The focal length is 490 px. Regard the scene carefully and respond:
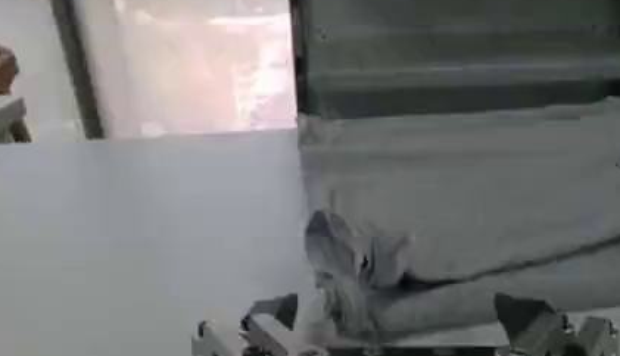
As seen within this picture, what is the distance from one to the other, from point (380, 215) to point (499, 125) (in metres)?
0.218

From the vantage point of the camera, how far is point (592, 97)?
137.7 centimetres

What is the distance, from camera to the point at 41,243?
1.052ft

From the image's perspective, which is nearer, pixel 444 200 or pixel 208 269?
pixel 208 269

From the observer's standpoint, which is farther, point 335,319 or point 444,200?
point 444,200

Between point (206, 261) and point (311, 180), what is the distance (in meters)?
0.118

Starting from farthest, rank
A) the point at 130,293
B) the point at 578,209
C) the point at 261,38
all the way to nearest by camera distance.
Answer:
the point at 261,38
the point at 578,209
the point at 130,293

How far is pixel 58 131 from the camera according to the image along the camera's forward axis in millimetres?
1720

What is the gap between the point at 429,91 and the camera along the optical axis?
1356mm

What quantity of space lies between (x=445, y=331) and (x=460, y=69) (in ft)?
2.871

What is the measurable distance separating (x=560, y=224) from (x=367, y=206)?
126mm

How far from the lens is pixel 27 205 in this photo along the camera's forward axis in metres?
0.374

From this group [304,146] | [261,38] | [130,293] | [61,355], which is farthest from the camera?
[261,38]

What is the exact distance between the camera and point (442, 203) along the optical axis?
33.0cm

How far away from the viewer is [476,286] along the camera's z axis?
24.1 centimetres

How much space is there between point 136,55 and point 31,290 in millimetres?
1464

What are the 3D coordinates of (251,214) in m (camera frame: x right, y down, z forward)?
(-0.039, 0.025, 0.337)

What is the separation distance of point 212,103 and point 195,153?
124.7cm

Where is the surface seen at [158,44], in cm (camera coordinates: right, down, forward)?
(-46.9, -41.8, 159.7)

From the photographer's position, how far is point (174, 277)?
0.903ft

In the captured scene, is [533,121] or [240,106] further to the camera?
[240,106]

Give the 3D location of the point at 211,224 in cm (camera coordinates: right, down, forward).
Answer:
(-6.3, 3.1, 32.9)

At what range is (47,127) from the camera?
1717 mm
